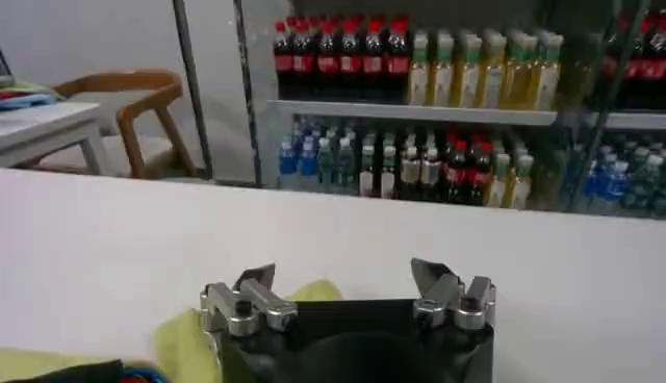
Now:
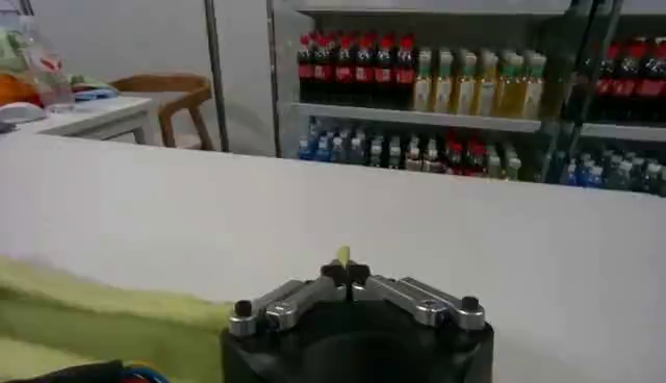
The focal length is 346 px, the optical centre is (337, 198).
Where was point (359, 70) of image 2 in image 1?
[345, 59]
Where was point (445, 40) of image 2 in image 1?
[444, 20]
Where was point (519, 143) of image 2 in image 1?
[530, 135]
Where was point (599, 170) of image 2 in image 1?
[624, 165]
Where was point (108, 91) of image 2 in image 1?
[47, 96]
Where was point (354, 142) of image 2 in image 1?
[342, 142]
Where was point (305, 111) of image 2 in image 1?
[286, 109]
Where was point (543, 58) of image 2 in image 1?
[560, 38]
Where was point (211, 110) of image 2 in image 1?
[186, 109]
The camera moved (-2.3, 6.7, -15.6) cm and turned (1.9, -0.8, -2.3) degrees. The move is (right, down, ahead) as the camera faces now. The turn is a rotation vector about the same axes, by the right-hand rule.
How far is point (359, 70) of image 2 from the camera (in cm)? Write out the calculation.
Match in image 1: (345, 59)
Lens distortion: small
Without the rotation = (345, 59) rotated by (-1.9, 0.8, 2.3) degrees = (355, 73)
Shift in x = 355 - 359 = -4 px, too small to triangulate
Depth by eye ≈ 121.5 cm
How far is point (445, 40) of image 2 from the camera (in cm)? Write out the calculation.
Match in image 1: (444, 20)
Lens distortion: small
Without the rotation = (444, 20) rotated by (-1.9, 0.8, 2.3) degrees = (454, 38)
Shift in x = 454 - 445 = 9 px, too small to triangulate
Depth by eye ≈ 141.1 cm
